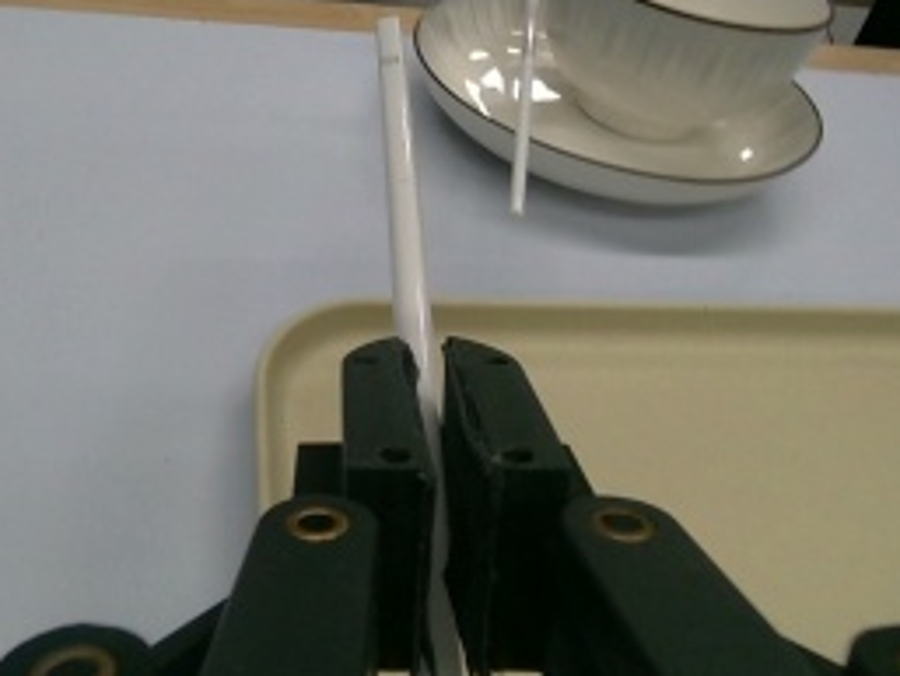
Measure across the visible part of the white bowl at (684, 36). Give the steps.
Real size ≈ 9.9 cm
Opposite edges: (551, 40), (817, 40)
Size in pixels = 817 - 551 = 266 px
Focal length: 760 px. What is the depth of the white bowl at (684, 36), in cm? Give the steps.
Depth = focal length × real size / size in pixels = 760 × 9.9 / 266 = 28.3 cm
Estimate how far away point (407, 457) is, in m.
0.081
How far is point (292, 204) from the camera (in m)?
0.286
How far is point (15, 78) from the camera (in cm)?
32.6
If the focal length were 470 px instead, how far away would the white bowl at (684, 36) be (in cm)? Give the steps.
Depth = focal length × real size / size in pixels = 470 × 9.9 / 266 = 17.5 cm
